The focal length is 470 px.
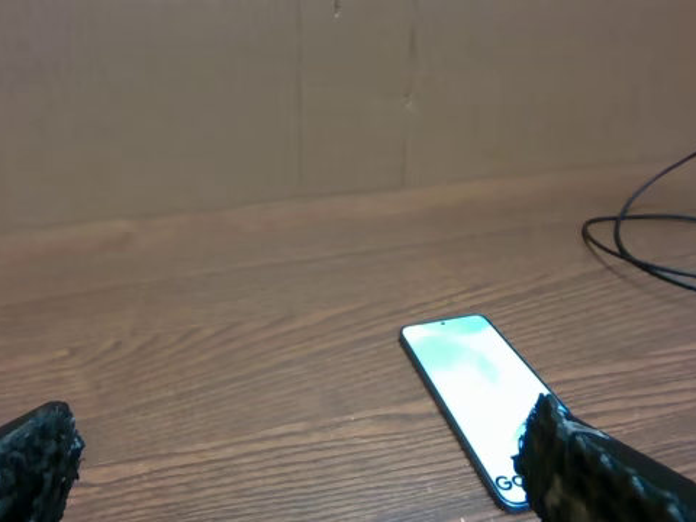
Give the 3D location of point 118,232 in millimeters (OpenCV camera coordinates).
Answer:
(-269, -33, 530)

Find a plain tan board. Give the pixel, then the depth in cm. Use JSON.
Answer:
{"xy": [135, 102], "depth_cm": 51.4}

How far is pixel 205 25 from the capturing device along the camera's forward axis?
0.50 m

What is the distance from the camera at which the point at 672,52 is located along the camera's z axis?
70.3cm

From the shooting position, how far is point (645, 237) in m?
0.55

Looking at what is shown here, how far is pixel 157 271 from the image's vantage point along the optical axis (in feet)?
1.50

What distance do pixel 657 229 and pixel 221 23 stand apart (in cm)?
54.2

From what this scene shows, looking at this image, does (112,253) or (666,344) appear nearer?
(666,344)

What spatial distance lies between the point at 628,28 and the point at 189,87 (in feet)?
1.93

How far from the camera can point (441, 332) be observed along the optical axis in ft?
1.23

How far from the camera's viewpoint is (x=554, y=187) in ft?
2.20

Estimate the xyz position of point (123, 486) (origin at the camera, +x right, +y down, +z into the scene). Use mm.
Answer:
(-128, 129, 257)

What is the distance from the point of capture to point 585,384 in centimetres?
34.4

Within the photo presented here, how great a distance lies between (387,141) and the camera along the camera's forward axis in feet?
2.07

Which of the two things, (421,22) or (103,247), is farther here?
(421,22)

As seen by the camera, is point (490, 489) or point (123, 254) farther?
point (123, 254)

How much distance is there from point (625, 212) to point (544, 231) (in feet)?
0.42

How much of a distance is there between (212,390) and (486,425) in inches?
7.19
